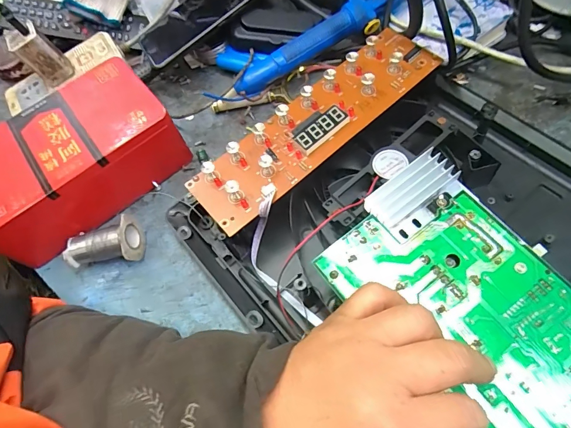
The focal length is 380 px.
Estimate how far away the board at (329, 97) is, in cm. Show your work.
Endpoints: (205, 210), (413, 42)
Real size ≈ 23.9 cm
Size in the image = √((413 − 205)² + (210 − 42)²) = 267 px
Depth = focal length × real size ÷ size in the image = 380 × 23.9 ÷ 267 = 34.0 cm
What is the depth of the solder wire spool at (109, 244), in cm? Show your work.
Endpoints: (62, 253), (146, 242)
Real size ≈ 8.1 cm
Size in the image = √((146 − 62)² + (253 − 242)²) = 85 px
Depth = focal length × real size ÷ size in the image = 380 × 8.1 ÷ 85 = 36.2 cm
